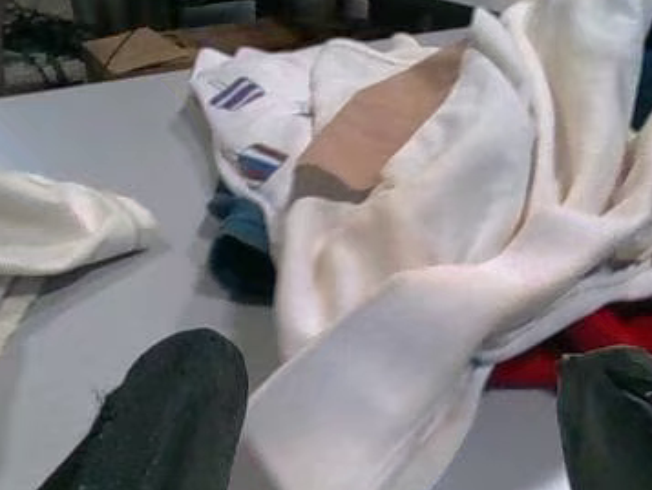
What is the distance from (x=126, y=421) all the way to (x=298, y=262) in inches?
7.81

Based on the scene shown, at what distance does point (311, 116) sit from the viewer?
0.49 metres

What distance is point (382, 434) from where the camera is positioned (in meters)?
0.23

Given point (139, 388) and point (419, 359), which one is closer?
point (139, 388)

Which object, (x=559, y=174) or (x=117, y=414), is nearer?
(x=117, y=414)

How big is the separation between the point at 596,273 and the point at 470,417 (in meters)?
0.07

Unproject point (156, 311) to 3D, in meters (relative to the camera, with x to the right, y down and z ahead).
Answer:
(-0.081, 0.032, 0.356)

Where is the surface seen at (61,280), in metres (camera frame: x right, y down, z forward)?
(-0.135, 0.019, 0.385)

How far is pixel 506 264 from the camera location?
0.26 m

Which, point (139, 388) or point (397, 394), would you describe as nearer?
point (139, 388)

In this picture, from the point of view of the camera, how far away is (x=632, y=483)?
78 millimetres

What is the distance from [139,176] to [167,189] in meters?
0.03

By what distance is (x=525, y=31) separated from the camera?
39.7 cm

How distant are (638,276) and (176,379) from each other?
0.24 metres

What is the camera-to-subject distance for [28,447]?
27.3 centimetres

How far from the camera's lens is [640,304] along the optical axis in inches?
11.37

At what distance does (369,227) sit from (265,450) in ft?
0.30

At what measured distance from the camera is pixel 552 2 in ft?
1.29

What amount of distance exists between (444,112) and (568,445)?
244 millimetres

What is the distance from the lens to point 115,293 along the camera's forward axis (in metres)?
0.37

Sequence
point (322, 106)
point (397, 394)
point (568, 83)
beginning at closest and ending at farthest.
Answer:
point (397, 394)
point (568, 83)
point (322, 106)

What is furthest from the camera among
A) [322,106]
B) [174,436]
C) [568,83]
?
[322,106]

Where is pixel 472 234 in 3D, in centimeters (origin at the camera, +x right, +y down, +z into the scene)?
(5.4, -0.3, 27.7)
